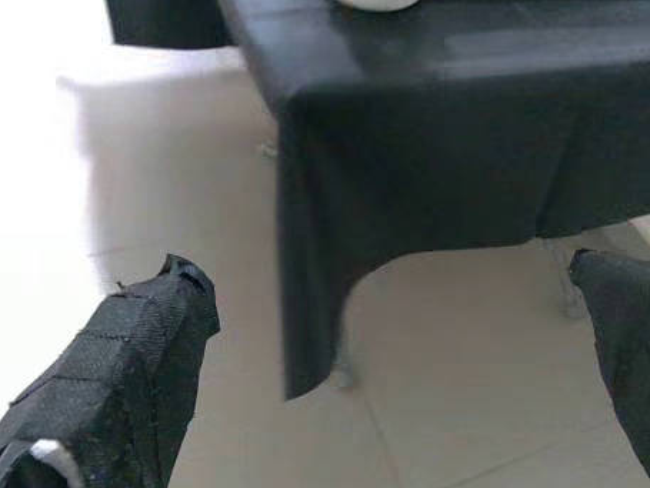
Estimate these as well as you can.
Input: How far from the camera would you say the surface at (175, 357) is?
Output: approximately 8.6 centimeters
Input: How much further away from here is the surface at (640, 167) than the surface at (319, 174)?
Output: approximately 7.7 centimeters
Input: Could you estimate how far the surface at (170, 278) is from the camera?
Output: approximately 9.3 centimeters
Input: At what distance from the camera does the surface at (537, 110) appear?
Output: approximately 28.7 centimeters
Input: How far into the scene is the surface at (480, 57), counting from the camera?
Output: approximately 27.4 centimeters
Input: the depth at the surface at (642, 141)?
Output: approximately 32.9 centimeters
